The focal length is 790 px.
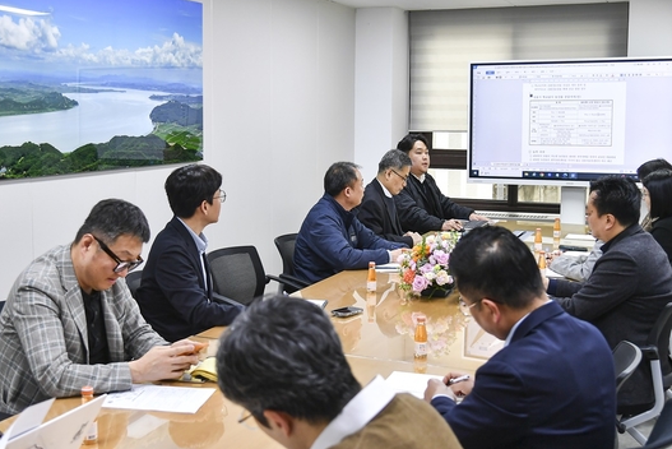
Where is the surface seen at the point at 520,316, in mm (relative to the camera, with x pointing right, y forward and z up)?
(508, 2190, -254)

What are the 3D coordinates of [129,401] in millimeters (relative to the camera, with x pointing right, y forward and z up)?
(-682, 2616, -583)

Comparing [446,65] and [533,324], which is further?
[446,65]

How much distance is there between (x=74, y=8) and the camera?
471cm

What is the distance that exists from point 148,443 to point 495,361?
3.36ft

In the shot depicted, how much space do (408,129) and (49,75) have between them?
203 inches

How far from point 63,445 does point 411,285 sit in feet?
8.19

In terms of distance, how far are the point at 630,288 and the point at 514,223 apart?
381 cm

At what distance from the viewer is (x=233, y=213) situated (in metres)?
6.51

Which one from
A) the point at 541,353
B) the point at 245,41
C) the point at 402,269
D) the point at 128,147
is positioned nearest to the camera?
the point at 541,353

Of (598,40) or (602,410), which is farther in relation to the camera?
(598,40)

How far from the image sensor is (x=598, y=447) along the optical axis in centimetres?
205

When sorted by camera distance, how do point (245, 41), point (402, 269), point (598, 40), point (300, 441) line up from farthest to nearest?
point (598, 40), point (245, 41), point (402, 269), point (300, 441)

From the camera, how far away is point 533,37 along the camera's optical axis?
27.4 feet

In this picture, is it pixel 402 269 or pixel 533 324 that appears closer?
pixel 533 324

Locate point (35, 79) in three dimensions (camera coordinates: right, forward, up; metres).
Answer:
(-1.72, 4.45, 0.83)

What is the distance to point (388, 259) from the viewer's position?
5.11 m

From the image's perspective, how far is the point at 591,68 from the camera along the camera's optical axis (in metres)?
7.50

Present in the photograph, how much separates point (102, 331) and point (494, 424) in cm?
165

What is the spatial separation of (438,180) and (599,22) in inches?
95.6

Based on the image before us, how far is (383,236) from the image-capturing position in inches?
242

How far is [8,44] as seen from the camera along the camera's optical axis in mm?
4250

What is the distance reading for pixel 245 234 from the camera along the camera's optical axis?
265 inches
